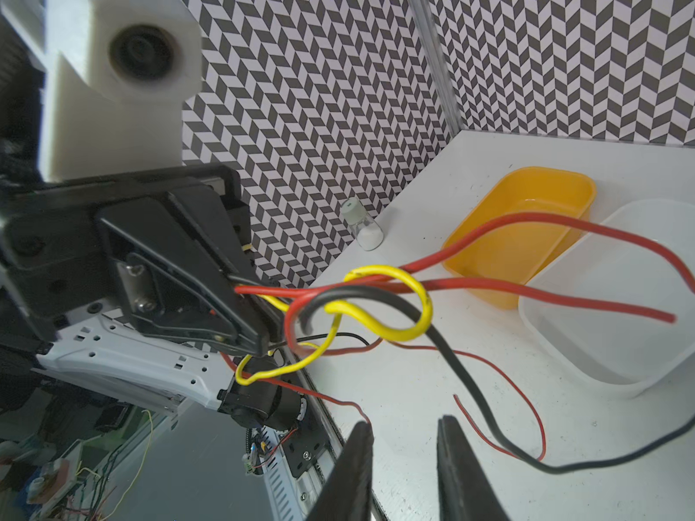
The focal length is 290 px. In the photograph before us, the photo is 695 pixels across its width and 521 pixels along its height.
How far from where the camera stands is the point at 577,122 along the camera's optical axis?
0.549m

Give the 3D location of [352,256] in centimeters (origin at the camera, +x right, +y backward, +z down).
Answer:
(2.2, -78.4, -0.7)

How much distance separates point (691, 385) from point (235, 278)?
0.450 meters

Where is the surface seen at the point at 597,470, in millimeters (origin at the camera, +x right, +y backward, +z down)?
(264, -268, 209)

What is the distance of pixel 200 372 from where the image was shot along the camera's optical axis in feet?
1.357

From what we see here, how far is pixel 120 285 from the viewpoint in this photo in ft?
0.463

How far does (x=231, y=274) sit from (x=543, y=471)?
0.383 m

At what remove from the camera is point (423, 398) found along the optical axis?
43.3cm

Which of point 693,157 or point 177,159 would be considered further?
point 693,157

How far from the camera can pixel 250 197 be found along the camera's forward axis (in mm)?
701

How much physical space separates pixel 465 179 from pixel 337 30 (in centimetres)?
42.7

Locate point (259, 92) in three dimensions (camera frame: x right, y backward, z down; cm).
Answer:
(-17.4, -63.8, -32.2)

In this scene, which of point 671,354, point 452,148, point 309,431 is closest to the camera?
point 671,354

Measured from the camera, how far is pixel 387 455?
41.2 cm

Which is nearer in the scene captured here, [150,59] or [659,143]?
[150,59]

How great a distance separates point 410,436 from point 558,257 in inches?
12.58

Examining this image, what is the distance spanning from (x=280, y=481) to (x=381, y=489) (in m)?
0.186

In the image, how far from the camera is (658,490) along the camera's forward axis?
231 mm

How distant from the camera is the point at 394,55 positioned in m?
0.726

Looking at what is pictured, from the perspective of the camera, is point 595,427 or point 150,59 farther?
point 595,427

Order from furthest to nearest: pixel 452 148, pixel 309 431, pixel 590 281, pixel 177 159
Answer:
pixel 452 148
pixel 309 431
pixel 590 281
pixel 177 159

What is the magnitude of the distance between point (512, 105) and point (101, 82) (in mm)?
784

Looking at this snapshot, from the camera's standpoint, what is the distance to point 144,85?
0.388ft
